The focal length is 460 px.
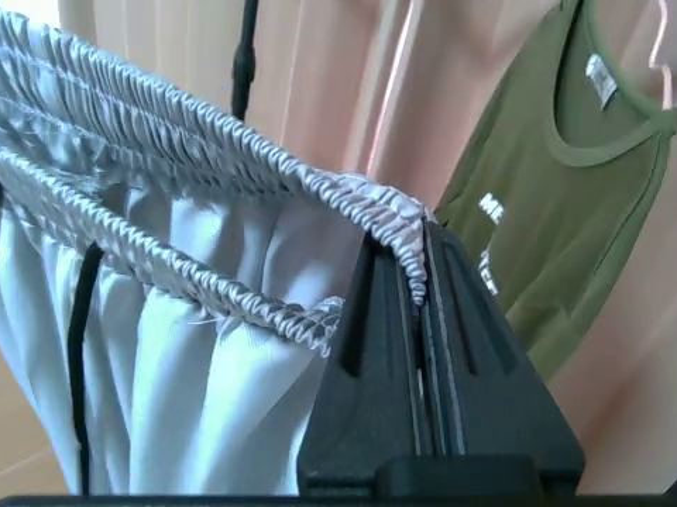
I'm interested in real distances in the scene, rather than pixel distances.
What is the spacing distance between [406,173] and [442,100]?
0.435ft

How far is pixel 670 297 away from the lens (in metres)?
0.526

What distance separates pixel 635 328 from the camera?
566 millimetres

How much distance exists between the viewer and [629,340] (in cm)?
57.5

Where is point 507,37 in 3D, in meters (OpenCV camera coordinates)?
(0.213, -0.274, 0.564)

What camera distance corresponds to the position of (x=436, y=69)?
2.068ft

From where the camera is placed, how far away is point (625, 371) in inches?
23.45

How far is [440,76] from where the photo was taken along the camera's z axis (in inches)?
24.96

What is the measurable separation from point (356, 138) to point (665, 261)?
485mm

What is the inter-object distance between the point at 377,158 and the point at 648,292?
1.449ft

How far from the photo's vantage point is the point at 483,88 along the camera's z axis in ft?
2.010

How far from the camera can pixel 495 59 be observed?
583mm

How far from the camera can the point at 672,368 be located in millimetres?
549

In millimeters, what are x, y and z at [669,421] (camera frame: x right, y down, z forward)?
(439, 224, 570)

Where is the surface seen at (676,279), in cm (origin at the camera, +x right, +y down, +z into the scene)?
(40.5, 3.1, 51.5)
